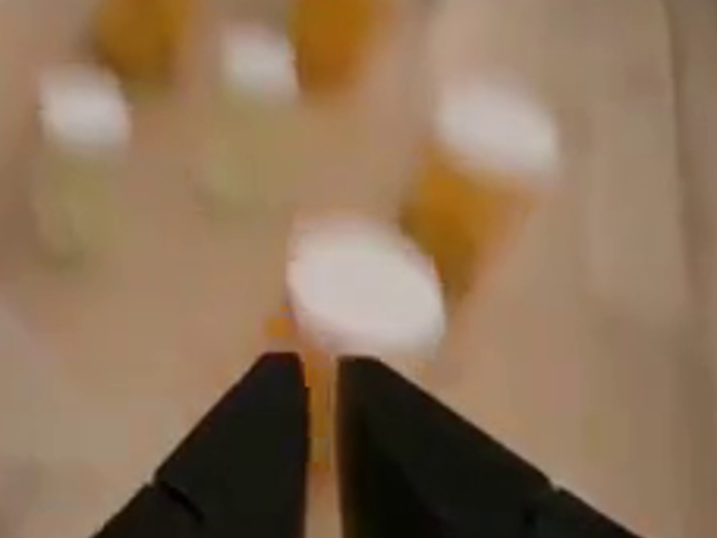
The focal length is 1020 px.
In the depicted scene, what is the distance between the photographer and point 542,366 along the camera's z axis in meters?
0.384

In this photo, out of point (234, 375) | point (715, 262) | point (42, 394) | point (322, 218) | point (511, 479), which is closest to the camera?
point (511, 479)

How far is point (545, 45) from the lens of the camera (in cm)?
55.2

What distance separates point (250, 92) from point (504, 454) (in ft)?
0.903

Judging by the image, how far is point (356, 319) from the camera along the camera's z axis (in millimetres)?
276

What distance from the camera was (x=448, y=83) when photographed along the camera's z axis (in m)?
0.497

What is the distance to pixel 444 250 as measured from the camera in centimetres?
37.8

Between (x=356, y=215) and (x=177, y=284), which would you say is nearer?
(x=177, y=284)

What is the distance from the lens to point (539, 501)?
74 millimetres

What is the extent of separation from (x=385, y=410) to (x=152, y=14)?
1.105ft

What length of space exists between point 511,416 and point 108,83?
20.8cm

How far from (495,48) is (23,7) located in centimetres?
23.9

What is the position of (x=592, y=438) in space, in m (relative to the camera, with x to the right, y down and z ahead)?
(0.080, 0.059, 0.369)

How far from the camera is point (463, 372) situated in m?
0.370

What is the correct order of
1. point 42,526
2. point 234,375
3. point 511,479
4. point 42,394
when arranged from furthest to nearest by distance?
point 234,375 → point 42,394 → point 42,526 → point 511,479

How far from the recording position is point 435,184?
359 millimetres

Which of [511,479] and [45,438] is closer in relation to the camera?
[511,479]

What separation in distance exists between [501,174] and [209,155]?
0.122 m

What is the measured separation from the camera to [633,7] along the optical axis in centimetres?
61.7

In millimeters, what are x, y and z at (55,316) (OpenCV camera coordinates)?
(-99, 16, 324)

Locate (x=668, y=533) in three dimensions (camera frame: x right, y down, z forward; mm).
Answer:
(100, 86, 350)

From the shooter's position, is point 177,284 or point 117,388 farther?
point 177,284

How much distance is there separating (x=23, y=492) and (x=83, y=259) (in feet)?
0.304
